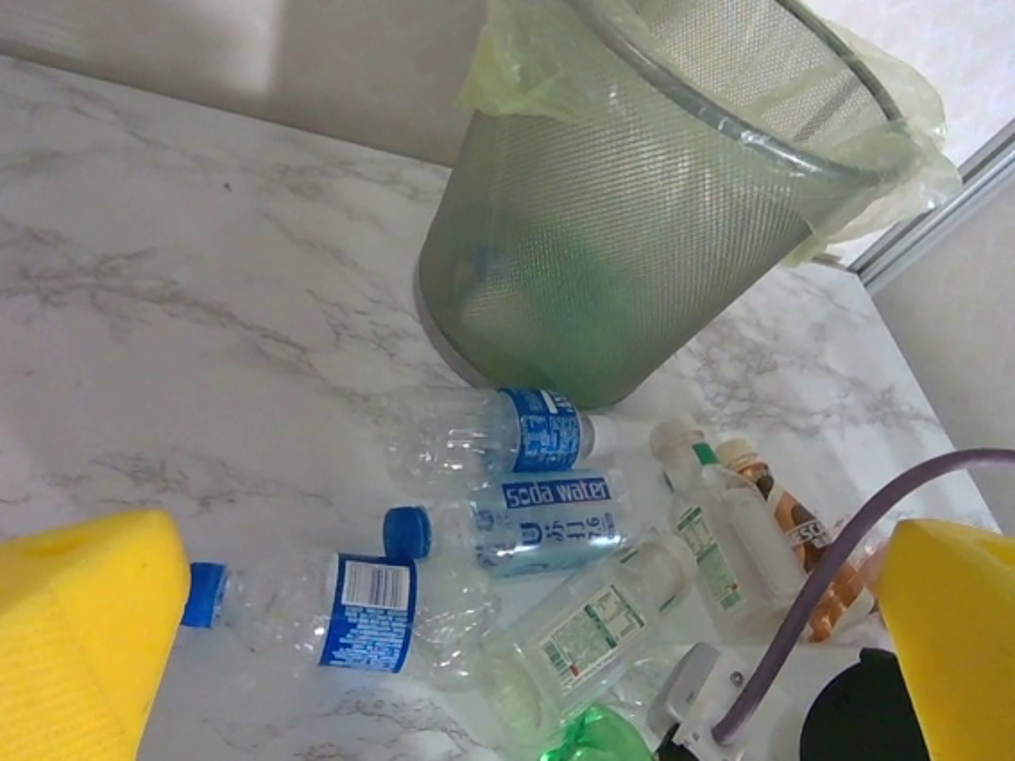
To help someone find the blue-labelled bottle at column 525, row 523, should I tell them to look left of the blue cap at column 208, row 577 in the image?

no

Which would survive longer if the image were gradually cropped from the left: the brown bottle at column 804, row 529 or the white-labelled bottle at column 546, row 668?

the brown bottle

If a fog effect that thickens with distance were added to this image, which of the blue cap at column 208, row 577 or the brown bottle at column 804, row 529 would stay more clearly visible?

the blue cap

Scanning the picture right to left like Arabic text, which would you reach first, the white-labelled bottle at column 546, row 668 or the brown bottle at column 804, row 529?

the brown bottle

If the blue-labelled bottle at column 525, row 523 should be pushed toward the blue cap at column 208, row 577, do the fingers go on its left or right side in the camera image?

right

